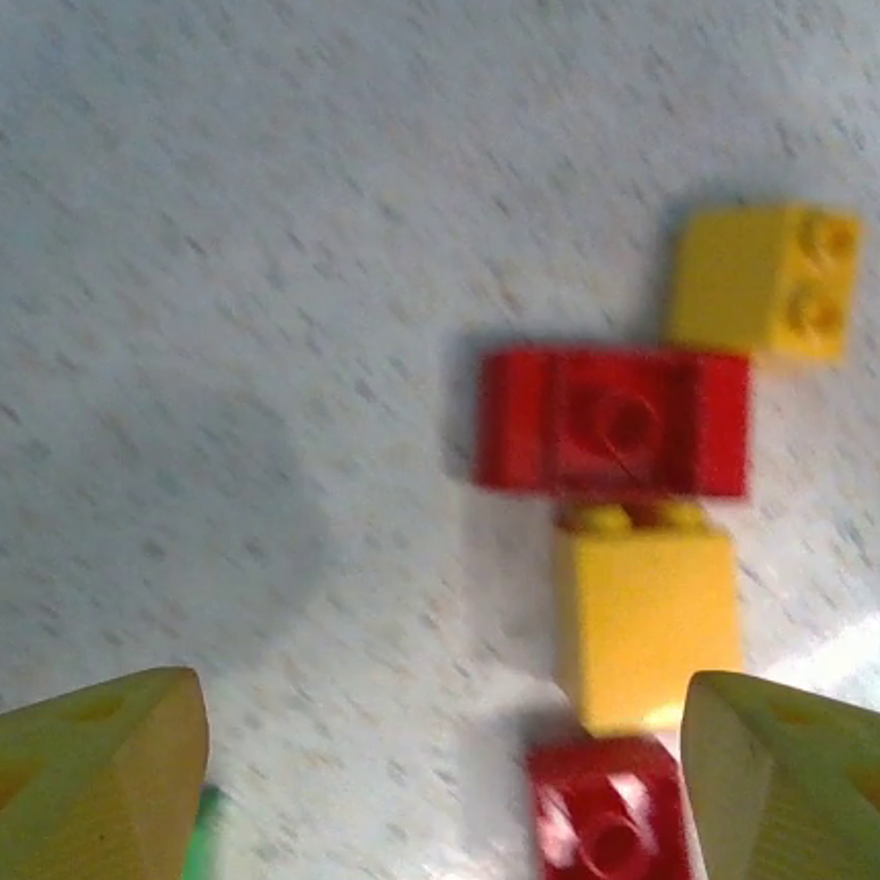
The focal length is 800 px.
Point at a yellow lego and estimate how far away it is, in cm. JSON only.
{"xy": [646, 624], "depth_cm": 16.2}
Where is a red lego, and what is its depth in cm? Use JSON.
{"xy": [613, 422], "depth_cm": 17.4}
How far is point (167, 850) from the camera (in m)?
0.083
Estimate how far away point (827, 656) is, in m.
0.187
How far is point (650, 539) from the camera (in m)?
0.163
